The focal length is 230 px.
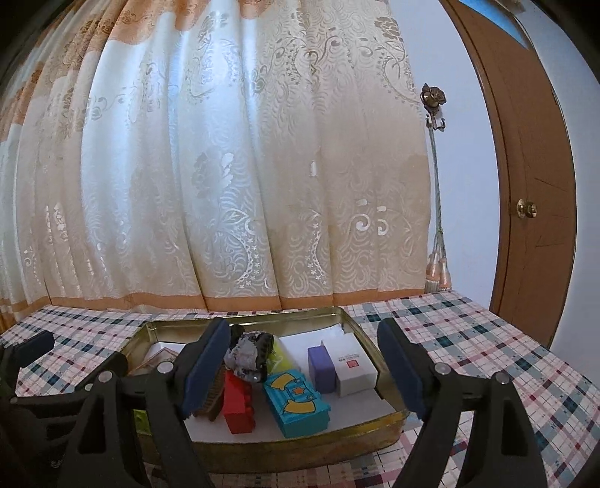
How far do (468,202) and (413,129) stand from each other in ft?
0.87

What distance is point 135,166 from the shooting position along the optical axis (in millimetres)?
343

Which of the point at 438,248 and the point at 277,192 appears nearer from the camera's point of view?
the point at 277,192

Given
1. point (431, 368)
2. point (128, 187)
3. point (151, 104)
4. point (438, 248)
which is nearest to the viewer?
point (431, 368)

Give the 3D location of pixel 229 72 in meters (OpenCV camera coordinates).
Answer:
(-0.129, -0.329, 0.294)

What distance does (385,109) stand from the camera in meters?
0.33

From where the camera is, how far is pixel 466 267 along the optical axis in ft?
1.64

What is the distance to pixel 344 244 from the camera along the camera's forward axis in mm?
398

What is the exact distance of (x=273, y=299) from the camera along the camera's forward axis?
1.383ft

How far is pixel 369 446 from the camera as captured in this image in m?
0.13

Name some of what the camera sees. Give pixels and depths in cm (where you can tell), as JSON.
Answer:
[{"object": "red block", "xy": [238, 404], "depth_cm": 16.4}, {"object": "teal block", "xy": [296, 404], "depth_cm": 16.4}, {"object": "purple block", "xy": [321, 362], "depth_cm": 20.9}, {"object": "plaid tablecloth", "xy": [488, 338], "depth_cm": 25.4}, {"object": "white box", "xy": [354, 364], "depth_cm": 21.8}, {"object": "brown door", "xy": [533, 188]}]

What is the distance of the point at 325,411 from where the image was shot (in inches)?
6.17

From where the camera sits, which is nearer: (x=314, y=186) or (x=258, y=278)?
(x=314, y=186)

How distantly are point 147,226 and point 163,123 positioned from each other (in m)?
0.20

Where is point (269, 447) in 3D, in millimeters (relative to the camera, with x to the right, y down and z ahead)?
(-21, 121, 111)

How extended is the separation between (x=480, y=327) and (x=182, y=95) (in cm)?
67.5

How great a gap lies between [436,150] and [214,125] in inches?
18.45

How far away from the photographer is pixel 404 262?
0.42 metres
